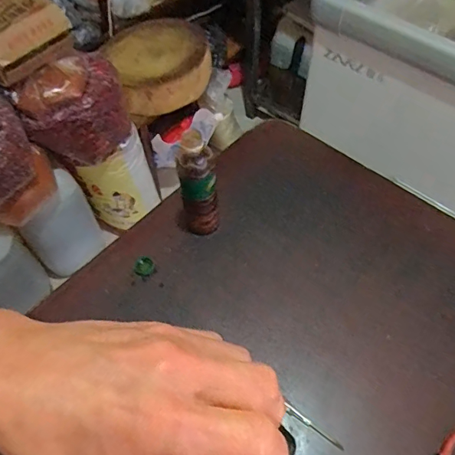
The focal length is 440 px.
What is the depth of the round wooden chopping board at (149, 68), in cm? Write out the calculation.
Opposite edges: (120, 83), (208, 41)
True span ≈ 32.8 cm
Span in pixels = √((208 - 120)² + (83 - 41)²) = 98 px
Depth = focal length × true span / span in pixels = 440 × 32.8 / 98 = 147.3 cm
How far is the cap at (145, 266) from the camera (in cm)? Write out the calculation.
Opposite edges: (134, 267), (155, 267)
True span ≈ 3.6 cm
Span in pixels = 155 - 134 = 21 px
Depth = focal length × true span / span in pixels = 440 × 3.6 / 21 = 75.4 cm
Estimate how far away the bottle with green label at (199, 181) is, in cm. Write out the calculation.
Opposite edges: (191, 128), (202, 235)
True span ≈ 16.9 cm
Span in pixels = √((202 - 191)² + (235 - 128)²) = 108 px
Depth = focal length × true span / span in pixels = 440 × 16.9 / 108 = 68.9 cm
